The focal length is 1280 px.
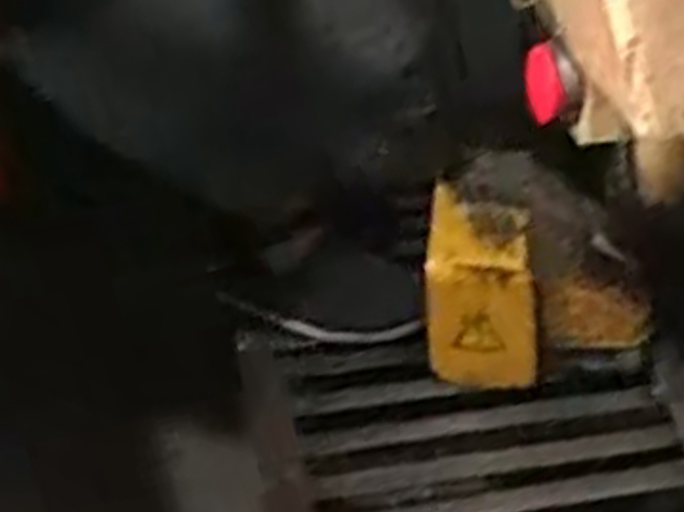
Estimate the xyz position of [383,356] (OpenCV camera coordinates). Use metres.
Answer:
(0.044, 0.105, 1.337)

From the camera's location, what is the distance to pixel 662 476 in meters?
1.194

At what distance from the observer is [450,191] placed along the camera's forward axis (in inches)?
50.79

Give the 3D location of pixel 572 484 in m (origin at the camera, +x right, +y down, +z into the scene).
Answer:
(0.219, 0.217, 1.195)

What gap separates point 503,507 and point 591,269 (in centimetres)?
25.9

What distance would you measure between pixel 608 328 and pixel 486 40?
38.9 centimetres

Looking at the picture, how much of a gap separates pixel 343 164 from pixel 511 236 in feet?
0.970

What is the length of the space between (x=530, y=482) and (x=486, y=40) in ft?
1.762

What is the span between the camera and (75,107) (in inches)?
50.76

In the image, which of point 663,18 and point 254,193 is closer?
point 663,18

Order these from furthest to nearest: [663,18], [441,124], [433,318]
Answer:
[441,124]
[433,318]
[663,18]

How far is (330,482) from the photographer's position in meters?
1.183

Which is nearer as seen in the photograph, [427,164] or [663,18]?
[663,18]

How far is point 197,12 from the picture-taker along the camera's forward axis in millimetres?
1205

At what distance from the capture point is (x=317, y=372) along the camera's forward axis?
51.42 inches

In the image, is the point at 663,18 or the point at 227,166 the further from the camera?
the point at 227,166

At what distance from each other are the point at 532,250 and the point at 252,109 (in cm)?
32.3

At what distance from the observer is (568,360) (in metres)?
1.272

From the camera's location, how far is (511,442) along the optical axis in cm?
123.9

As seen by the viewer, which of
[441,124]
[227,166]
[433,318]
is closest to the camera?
[433,318]

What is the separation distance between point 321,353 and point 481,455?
0.694 feet

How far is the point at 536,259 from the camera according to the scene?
1.259 metres

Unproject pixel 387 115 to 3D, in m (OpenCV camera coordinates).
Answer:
(0.052, -0.159, 1.464)
